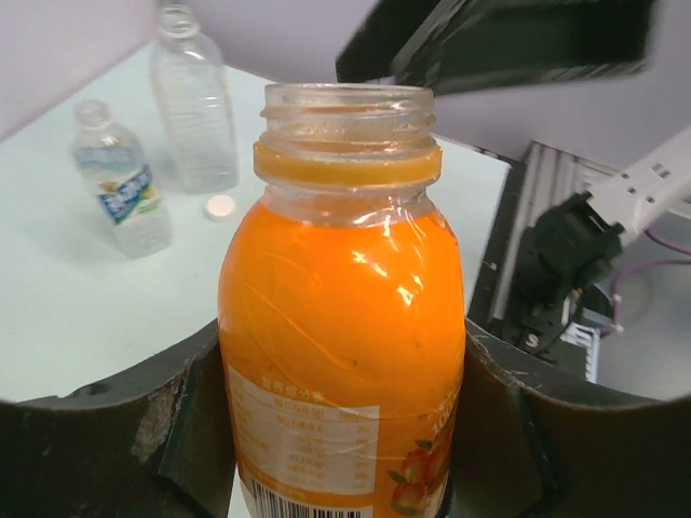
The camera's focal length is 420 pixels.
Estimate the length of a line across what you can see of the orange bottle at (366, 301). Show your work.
Actual size ≈ 5.6 cm
Opposite edges: (219, 301), (462, 301)
Size in pixels = 462 - 219 = 243 px
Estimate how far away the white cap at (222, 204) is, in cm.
57.4
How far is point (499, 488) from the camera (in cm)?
8.5
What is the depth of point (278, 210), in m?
0.09
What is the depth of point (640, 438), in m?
0.05
